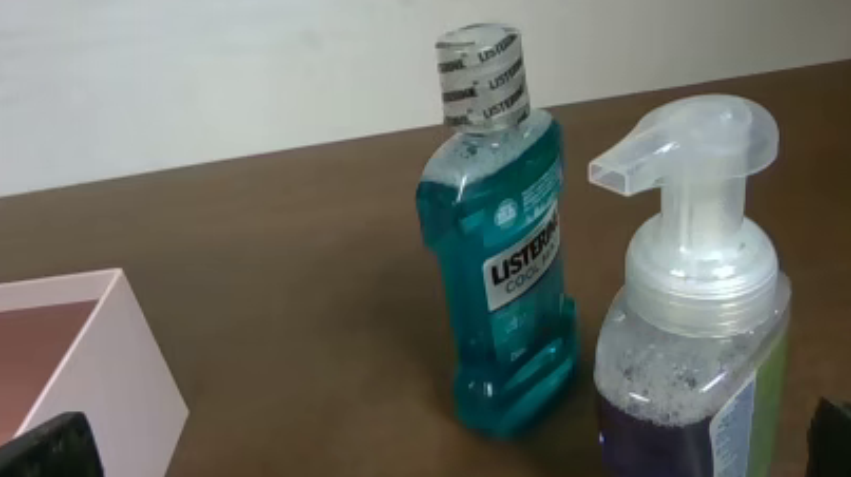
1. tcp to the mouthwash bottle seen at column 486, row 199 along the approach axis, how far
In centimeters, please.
15.7
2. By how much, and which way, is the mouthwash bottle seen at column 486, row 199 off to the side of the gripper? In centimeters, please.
right 2.1
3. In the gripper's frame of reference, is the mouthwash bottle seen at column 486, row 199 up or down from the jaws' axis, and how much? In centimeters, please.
down 3.4
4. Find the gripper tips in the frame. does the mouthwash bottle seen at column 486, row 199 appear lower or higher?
higher
